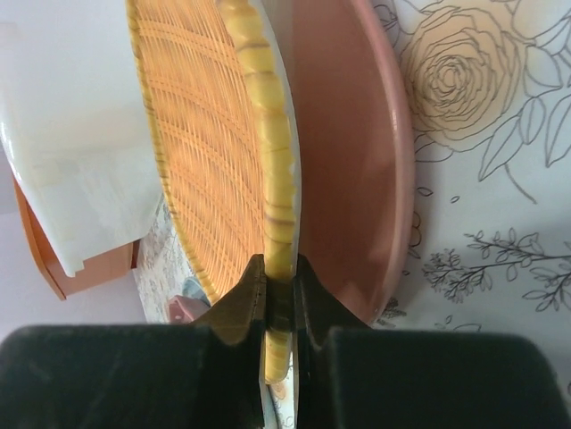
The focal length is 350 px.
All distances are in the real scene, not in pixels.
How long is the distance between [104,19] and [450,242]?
312mm

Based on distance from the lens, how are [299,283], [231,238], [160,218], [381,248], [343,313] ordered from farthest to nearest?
[160,218], [231,238], [381,248], [299,283], [343,313]

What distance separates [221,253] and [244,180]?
5.9cm

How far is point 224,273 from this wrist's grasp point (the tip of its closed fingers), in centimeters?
8.4

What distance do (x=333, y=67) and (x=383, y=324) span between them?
0.107m

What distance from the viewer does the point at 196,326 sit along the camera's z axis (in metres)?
0.035

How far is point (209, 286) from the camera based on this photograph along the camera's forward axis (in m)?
0.238

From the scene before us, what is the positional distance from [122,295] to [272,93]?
99.9cm

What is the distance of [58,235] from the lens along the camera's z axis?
0.348 meters

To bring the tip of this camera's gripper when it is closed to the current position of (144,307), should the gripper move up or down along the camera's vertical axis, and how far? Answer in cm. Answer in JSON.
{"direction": "down", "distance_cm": 21.7}

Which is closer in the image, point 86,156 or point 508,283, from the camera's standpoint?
point 508,283

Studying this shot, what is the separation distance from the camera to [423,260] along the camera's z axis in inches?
4.86

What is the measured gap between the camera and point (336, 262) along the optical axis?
158 millimetres

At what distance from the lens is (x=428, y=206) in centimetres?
11.7

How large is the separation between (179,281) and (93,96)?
27.6 cm

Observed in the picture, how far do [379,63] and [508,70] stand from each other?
0.035 m

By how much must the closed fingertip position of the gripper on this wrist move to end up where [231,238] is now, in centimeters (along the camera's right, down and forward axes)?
(-3.1, -0.7, 6.1)

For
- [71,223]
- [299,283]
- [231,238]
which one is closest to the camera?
[299,283]

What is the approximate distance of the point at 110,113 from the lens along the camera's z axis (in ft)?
0.855

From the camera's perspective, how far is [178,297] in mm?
337

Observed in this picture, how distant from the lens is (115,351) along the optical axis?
1.29 inches

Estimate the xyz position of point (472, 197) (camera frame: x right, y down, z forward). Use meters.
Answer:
(0.055, -0.006, 0.103)

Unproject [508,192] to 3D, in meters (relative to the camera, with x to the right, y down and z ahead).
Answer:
(0.060, -0.007, 0.094)

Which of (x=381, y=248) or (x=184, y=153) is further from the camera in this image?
(x=184, y=153)

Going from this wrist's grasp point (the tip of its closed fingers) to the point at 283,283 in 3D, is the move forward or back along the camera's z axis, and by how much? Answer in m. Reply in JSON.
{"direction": "back", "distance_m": 0.032}

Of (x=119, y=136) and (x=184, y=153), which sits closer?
(x=184, y=153)

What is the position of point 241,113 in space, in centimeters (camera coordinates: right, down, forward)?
(-2.1, -5.0, 16.6)
